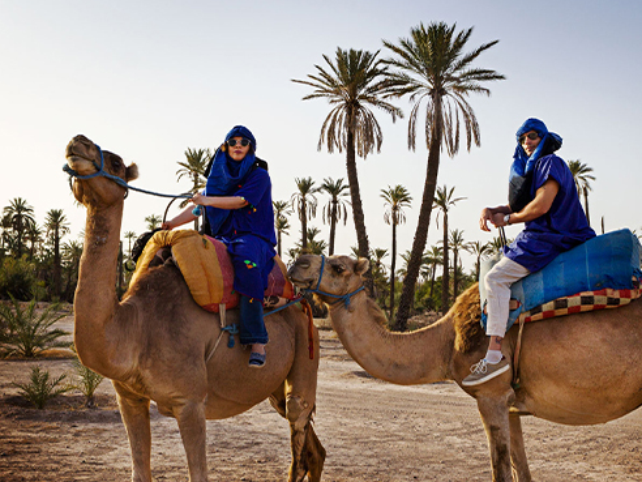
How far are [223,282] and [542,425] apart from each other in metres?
8.62

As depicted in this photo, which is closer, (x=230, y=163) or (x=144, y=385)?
(x=144, y=385)

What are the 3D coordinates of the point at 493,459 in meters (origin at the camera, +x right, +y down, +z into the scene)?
(1.30, 1.63, 4.89)

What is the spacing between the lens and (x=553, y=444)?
9966mm

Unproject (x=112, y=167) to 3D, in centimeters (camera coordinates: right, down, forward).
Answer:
(-132, -46, 429)

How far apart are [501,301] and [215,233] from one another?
239 cm

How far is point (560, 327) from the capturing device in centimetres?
492

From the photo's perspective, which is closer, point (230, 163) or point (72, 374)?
point (230, 163)

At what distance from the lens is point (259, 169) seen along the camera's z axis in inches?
214

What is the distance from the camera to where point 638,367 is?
4.71 metres

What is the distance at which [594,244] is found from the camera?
5.01 m

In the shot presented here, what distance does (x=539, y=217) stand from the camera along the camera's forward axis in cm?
516

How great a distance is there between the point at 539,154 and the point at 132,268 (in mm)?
3480

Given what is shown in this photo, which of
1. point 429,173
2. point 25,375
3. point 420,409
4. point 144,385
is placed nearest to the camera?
point 144,385

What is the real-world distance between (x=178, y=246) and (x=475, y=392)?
2.51 metres

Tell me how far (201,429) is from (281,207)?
69551 mm

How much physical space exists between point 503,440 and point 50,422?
8567mm

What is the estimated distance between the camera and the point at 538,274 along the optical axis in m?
5.07

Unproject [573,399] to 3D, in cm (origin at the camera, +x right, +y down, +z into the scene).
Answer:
(189, 118, 485)

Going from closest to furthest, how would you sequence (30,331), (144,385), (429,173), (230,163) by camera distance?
1. (144,385)
2. (230,163)
3. (30,331)
4. (429,173)

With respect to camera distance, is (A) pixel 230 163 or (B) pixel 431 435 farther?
(B) pixel 431 435

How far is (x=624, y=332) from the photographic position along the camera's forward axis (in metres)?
4.78

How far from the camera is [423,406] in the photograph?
14.0m
